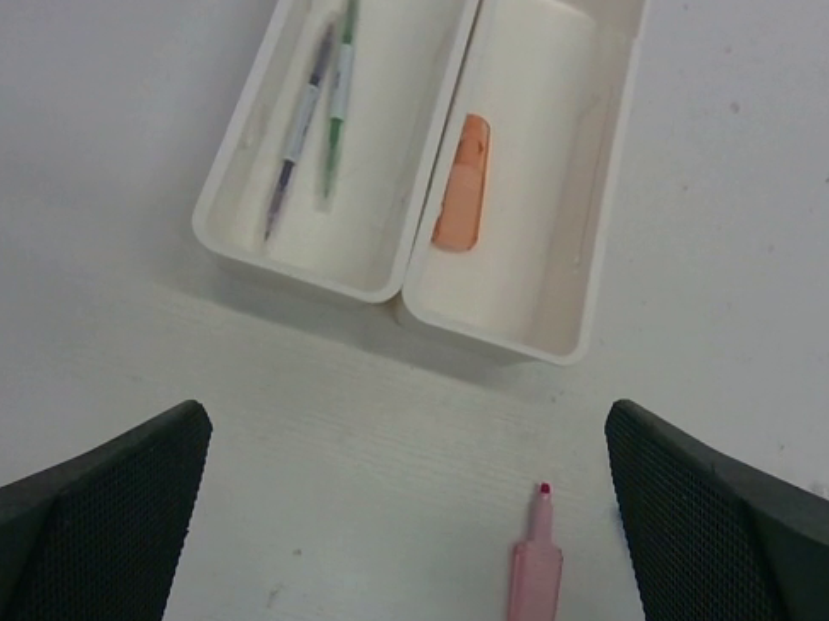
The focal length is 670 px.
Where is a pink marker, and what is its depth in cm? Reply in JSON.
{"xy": [533, 613], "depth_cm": 34.8}
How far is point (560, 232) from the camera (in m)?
0.39
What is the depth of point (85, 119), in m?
0.35
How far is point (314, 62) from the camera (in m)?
0.38
